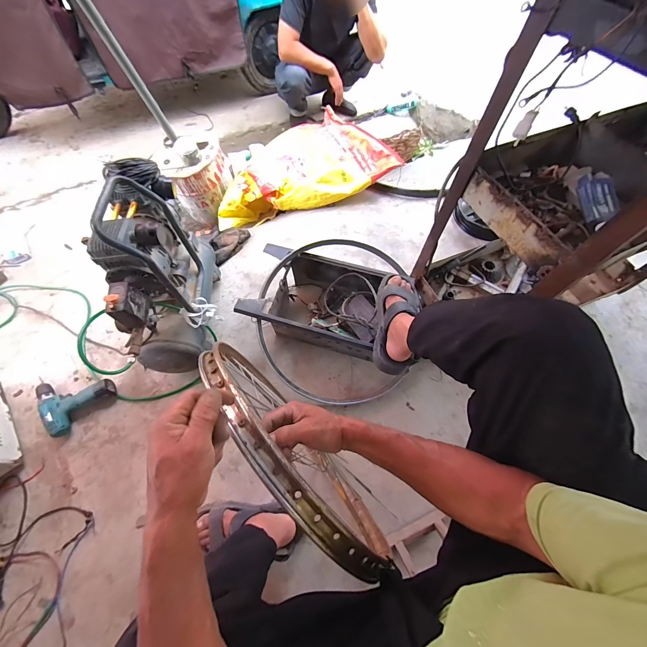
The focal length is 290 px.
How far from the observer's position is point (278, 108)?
2138 millimetres

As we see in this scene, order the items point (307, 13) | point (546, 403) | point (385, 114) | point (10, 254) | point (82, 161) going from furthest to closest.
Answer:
1. point (385, 114)
2. point (82, 161)
3. point (307, 13)
4. point (10, 254)
5. point (546, 403)

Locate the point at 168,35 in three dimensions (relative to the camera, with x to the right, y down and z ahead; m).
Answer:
(-0.893, -1.654, 1.673)

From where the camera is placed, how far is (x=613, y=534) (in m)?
0.233

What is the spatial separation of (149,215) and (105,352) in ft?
1.713

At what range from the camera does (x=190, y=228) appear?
1.595 m

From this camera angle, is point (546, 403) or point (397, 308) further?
point (397, 308)

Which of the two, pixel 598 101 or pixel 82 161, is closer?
pixel 598 101

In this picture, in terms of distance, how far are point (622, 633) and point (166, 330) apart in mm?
903

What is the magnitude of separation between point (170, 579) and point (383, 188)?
1460 mm

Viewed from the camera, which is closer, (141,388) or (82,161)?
(141,388)

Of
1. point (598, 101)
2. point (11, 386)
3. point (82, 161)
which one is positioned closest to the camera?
point (598, 101)

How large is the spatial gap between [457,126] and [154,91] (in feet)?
6.159

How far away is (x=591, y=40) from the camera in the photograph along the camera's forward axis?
0.376 m

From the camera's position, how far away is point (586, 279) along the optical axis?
3.242 feet

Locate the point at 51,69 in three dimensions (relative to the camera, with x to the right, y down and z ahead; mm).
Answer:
(-1446, -1350, 1546)

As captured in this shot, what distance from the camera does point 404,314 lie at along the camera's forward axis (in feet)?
2.409

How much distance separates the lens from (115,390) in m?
0.909

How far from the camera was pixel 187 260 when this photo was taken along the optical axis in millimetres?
896

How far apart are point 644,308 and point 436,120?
1.550 metres

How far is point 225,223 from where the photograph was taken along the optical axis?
4.356 feet

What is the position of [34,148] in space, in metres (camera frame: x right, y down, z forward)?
(-1.874, -1.137, 1.886)

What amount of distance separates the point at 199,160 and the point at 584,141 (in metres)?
1.286
